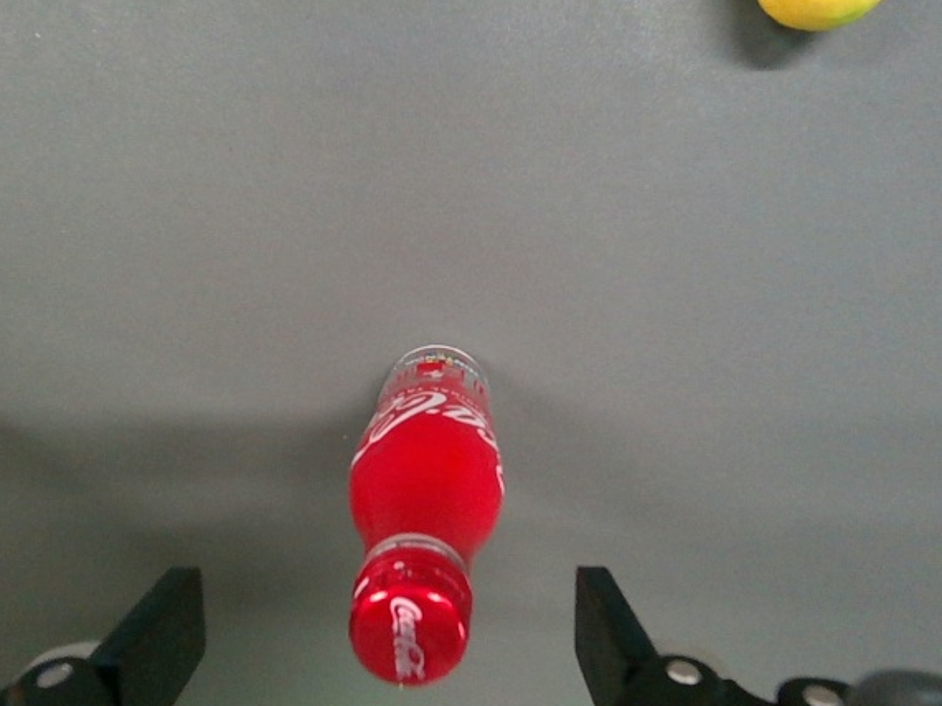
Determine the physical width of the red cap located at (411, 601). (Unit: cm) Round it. The red cap located at (411, 601): about 3 cm.
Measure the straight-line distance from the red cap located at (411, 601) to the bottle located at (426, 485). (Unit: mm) Roughly 43 mm.
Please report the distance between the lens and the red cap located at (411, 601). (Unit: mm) That's 143 mm.
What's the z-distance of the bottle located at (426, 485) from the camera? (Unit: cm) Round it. It's about 18 cm away.
